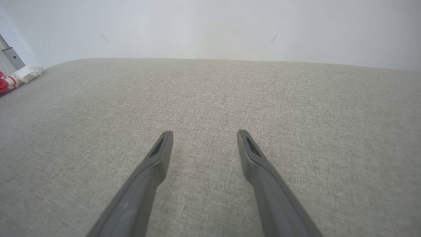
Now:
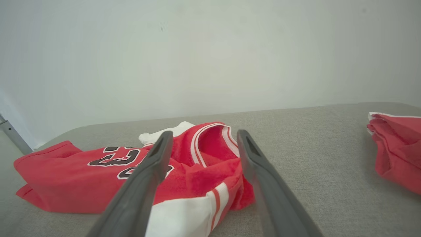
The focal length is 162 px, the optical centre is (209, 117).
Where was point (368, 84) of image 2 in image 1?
out of view
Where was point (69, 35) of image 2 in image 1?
out of view
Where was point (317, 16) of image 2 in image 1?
out of view
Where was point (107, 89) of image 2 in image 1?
[116, 18]
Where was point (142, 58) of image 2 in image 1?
out of view
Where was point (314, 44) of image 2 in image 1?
out of view
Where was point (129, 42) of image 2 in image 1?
out of view
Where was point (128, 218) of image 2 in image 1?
on the gripper
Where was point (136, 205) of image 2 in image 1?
on the gripper
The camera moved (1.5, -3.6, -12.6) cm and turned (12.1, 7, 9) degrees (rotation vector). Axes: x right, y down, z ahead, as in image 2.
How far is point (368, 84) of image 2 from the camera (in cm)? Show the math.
Match in image 1: out of view, so can't triangulate
Depth ~ 42.8 cm
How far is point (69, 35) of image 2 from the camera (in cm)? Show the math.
Match in image 1: out of view, so can't triangulate
Depth ~ 53.6 cm
